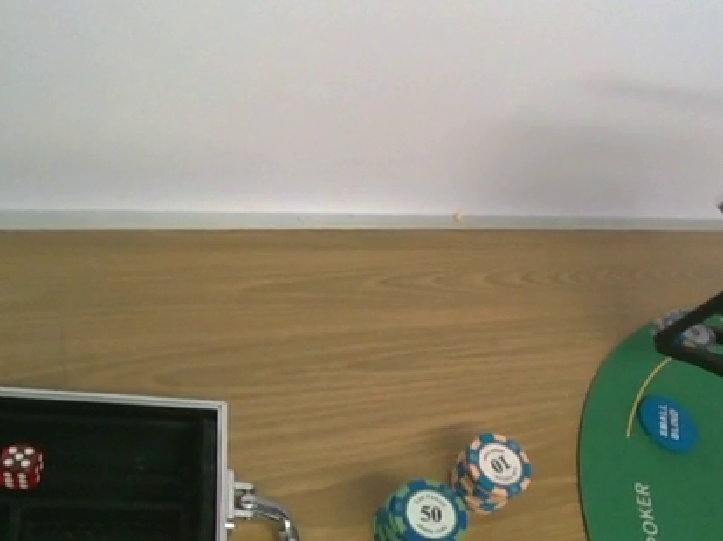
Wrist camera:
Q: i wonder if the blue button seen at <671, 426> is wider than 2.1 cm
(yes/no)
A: Yes
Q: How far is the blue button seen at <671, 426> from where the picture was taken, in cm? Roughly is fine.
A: 51
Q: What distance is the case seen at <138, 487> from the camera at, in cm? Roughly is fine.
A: 34
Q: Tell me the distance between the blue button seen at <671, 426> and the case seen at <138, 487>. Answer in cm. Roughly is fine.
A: 37
